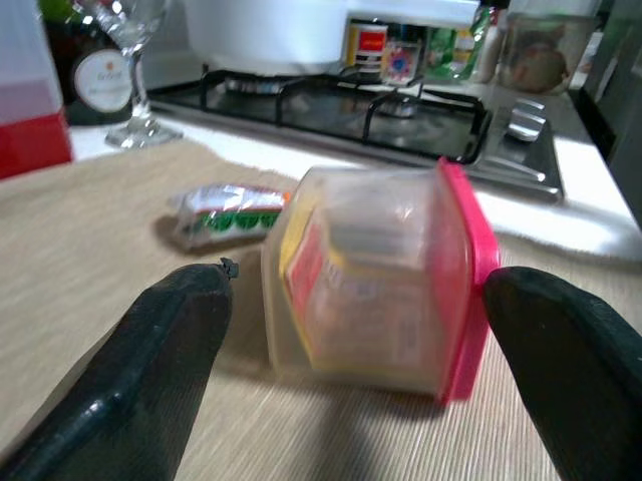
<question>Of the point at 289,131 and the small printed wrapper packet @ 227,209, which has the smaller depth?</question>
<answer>the small printed wrapper packet @ 227,209</answer>
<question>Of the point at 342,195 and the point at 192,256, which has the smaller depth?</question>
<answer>the point at 342,195</answer>
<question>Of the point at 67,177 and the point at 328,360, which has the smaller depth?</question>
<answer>the point at 328,360</answer>
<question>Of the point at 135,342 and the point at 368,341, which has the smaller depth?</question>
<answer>the point at 135,342</answer>
